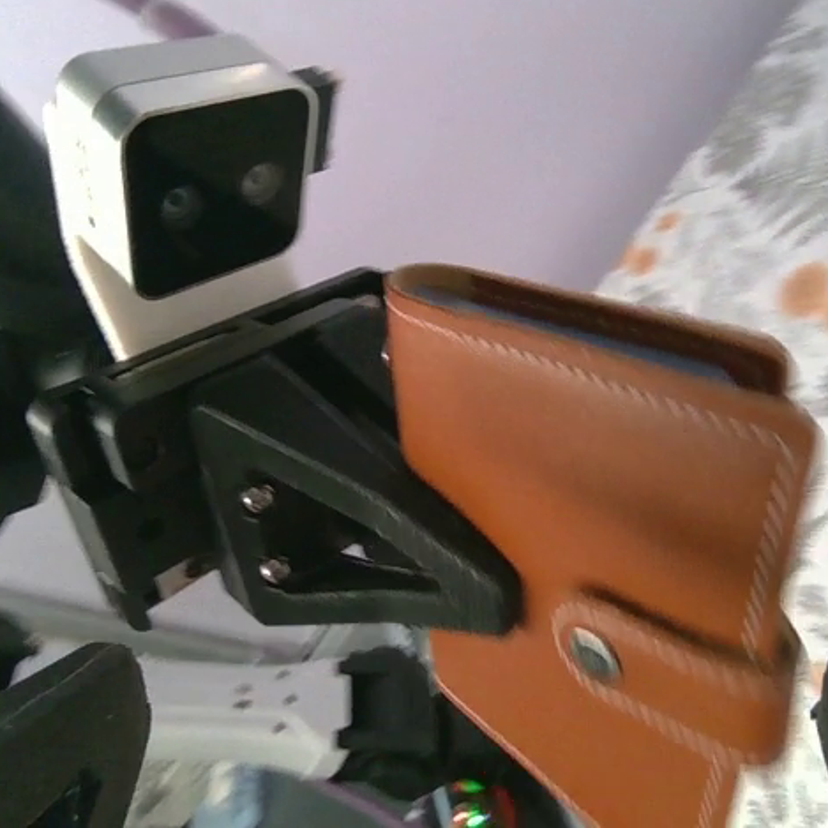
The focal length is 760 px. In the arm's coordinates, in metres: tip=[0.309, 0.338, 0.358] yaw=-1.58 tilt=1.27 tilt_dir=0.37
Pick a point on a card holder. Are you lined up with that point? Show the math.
Card holder: pixel (604, 509)
Spot straight below the gripper: (711, 740)
Error right in the image ≈ 0.005 m (as if seen from straight overhead; perspective puts the point's pixel left of the landing spot)
Error up in the image ≈ 0.030 m
Image right, in the arm's axes = (cos(yaw), sin(yaw)) = (cos(-1.58), sin(-1.58)) = (-0.009, -1.000)
Image up, in the arm's axes = (-sin(yaw), cos(yaw)) = (1.000, -0.009)
Move = error right · image right + error up · image up = 0.005 · (-0.009, -1.000) + 0.030 · (1.000, -0.009) = (0.030, -0.005) m
Goal = tip + move = (0.309, 0.338) + (0.030, -0.005) = (0.339, 0.333) m
Length of the move = √(0.030² + (-0.005)²) = 0.030 m
Lined up (within 0.02 m)? 0.030 ≥ 0.02, so no
